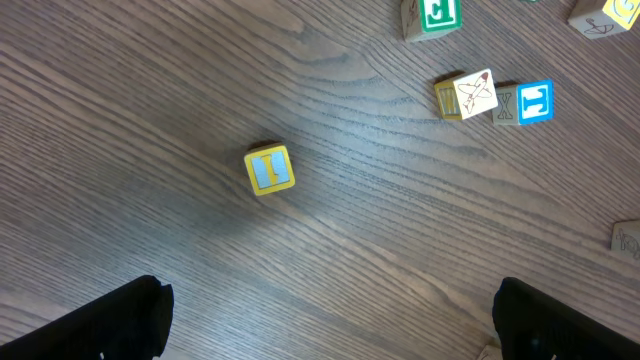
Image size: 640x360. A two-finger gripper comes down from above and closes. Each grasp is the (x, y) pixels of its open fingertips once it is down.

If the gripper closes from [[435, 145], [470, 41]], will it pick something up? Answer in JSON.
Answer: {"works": true}

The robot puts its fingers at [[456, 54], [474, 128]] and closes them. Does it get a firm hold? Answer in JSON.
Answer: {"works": true}

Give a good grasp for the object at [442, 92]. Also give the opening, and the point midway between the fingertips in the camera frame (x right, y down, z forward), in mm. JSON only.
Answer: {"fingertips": [[433, 141], [485, 49]], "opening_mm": 82, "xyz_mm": [110, -68, 259]}

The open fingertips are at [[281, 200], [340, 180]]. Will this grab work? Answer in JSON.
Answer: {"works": false, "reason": "slips"}

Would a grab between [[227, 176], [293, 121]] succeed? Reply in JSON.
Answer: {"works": true}

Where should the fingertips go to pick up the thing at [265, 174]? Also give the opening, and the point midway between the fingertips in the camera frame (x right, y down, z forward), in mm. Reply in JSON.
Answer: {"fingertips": [[237, 175], [302, 155]], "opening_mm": 52, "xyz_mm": [-39, -12, 247]}

